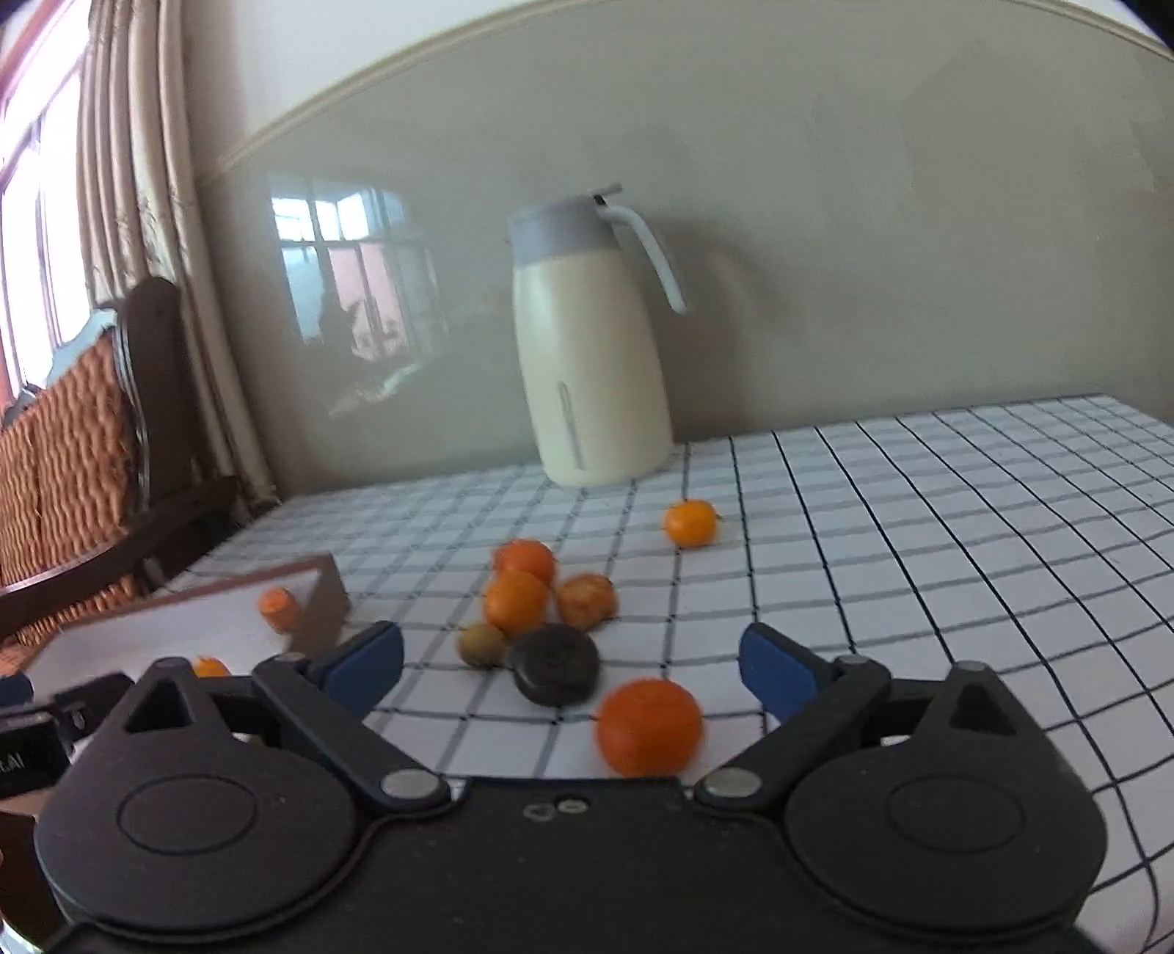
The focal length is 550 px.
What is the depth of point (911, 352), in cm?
51.4
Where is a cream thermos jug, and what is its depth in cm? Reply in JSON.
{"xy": [593, 379], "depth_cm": 47.1}
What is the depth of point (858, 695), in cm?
7.4
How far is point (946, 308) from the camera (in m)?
0.484
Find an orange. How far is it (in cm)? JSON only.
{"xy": [650, 726], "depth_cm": 18.4}
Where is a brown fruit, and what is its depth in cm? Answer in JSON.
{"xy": [588, 601], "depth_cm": 30.0}
